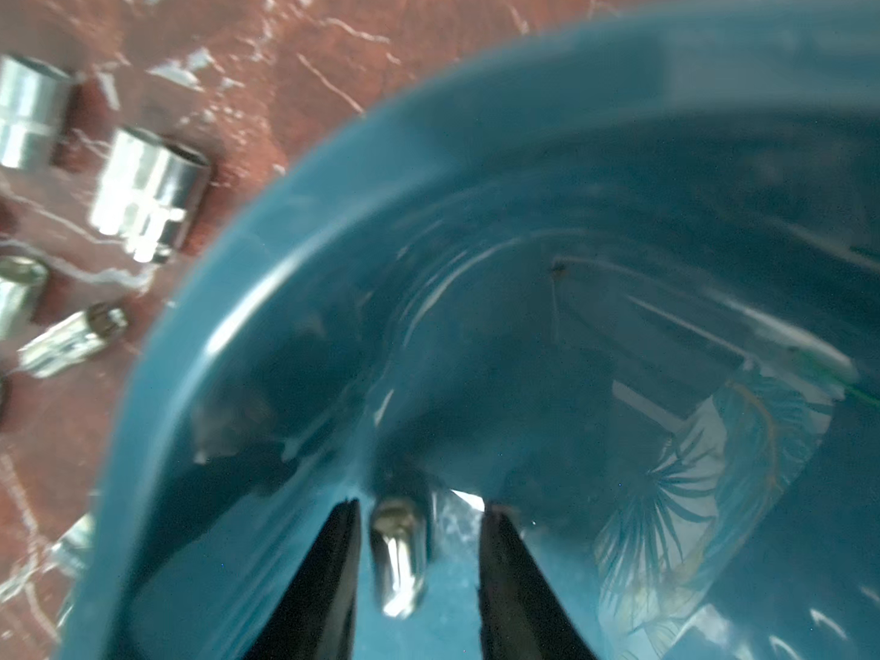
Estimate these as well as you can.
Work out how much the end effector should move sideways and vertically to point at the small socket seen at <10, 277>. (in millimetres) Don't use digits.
left by one hundred seven millimetres / up by forty-three millimetres
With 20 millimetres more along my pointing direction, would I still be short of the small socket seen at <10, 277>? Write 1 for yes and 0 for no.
1
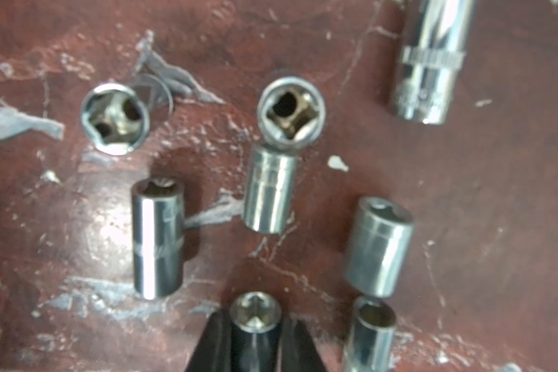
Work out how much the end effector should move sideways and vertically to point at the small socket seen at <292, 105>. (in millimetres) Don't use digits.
right by six millimetres / up by sixty-six millimetres
